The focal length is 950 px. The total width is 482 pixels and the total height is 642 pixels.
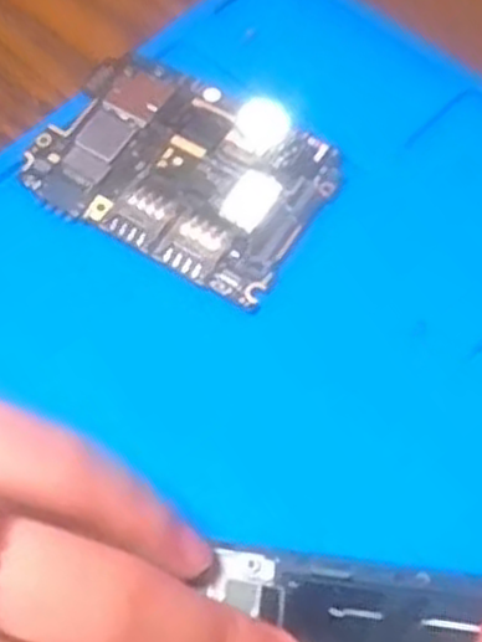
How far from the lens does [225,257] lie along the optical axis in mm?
212

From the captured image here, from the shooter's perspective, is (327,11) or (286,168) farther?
(327,11)

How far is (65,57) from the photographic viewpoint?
24.3cm

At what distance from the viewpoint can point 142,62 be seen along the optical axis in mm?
234

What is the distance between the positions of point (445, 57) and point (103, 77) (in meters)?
0.088

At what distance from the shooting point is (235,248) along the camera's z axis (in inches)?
8.41

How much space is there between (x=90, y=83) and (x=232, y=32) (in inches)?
1.61

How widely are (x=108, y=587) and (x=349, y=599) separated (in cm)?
5.5

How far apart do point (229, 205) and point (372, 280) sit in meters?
0.036

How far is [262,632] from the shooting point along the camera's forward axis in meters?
0.169

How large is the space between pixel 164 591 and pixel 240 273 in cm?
8.1

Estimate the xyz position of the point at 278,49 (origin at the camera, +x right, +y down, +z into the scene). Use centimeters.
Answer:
(1.0, -7.1, 24.3)

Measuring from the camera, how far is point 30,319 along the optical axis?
0.686 feet

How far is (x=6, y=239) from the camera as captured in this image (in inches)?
8.54

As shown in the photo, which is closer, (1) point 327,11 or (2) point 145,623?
(2) point 145,623

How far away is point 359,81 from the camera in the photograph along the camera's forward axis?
23.7 centimetres

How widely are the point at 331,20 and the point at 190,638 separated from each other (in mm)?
162

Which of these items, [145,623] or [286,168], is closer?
[145,623]

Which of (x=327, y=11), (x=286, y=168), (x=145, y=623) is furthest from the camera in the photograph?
(x=327, y=11)

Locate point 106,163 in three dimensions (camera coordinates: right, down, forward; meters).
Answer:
(-0.032, -0.038, 0.223)

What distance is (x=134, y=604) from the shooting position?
14.4 centimetres

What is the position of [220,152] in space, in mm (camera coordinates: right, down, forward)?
(-5, -40, 223)

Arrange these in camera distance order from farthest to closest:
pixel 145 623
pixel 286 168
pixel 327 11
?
pixel 327 11 > pixel 286 168 > pixel 145 623
